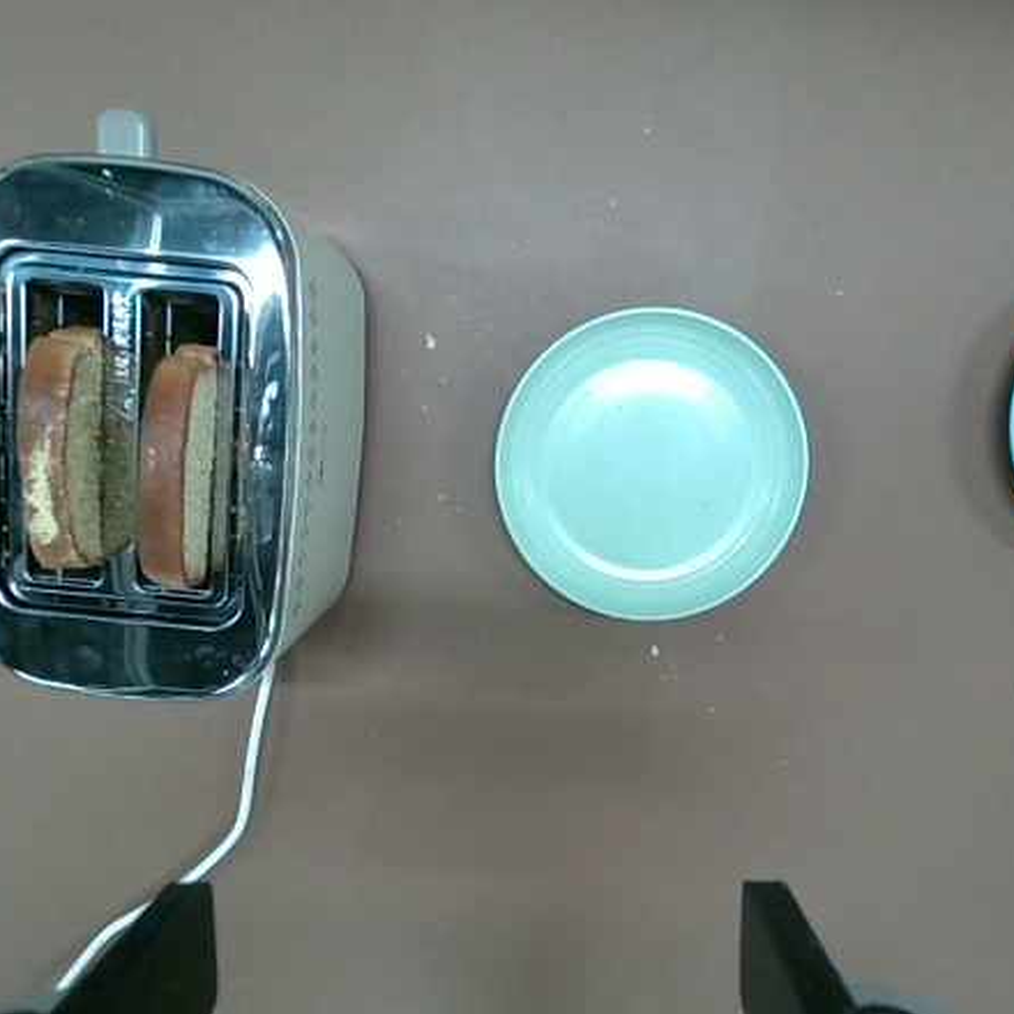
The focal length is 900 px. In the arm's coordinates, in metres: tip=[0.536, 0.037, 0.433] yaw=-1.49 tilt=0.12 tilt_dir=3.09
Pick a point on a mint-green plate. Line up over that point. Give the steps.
Mint-green plate: at (651, 459)
Spot straight below the gripper: (532, 525)
Error right in the image: about 0.077 m
Error up in the image: about 0.040 m
Image right, in the arm's axes = (cos(yaw), sin(yaw)) = (cos(-1.49), sin(-1.49)) = (0.081, -0.997)
Image up, in the arm's axes = (-sin(yaw), cos(yaw)) = (0.997, 0.081)
Move = error right * image right + error up * image up = 0.077 * (0.081, -0.997) + 0.040 * (0.997, 0.081) = (0.046, -0.074) m
New position = tip + move = (0.536, 0.037) + (0.046, -0.074) = (0.582, -0.037) m
Distance to move = sqrt(0.046^2 + (-0.074)^2) = 0.087 m
Lined up already (within 0.02 m)? 0.087 >= 0.02, so no
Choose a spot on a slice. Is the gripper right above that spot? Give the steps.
Slice: at (178, 420)
Spot straight below the gripper: (532, 525)
Error right in the image: about -0.141 m
Error up in the image: about 0.080 m
Image right, in the arm's axes = (cos(yaw), sin(yaw)) = (cos(-1.49), sin(-1.49)) = (0.081, -0.997)
Image up, in the arm's axes = (-sin(yaw), cos(yaw)) = (0.997, 0.081)
Move = error right * image right + error up * image up = -0.141 * (0.081, -0.997) + 0.080 * (0.997, 0.081) = (0.068, 0.147) m
New position = tip + move = (0.536, 0.037) + (0.068, 0.147) = (0.604, 0.184) m
Distance to move = sqrt(0.068^2 + 0.147^2) = 0.162 m
Lined up (within 0.02 m)? 0.162 >= 0.02, so no
